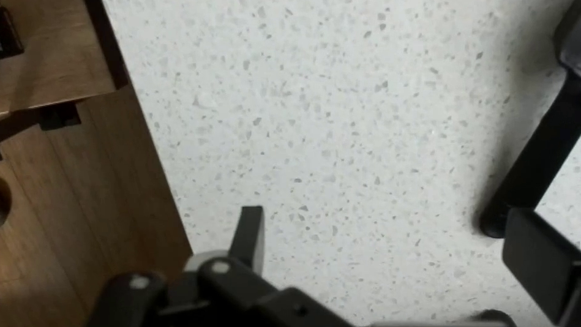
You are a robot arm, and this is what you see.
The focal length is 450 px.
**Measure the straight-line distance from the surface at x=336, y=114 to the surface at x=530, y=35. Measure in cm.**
~9.7 centimeters

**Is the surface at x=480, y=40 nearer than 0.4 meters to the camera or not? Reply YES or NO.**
YES

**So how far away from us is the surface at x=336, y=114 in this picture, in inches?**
~8.9 inches

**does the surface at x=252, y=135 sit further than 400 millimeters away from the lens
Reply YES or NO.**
NO

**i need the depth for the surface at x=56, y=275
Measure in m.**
~1.450 meters

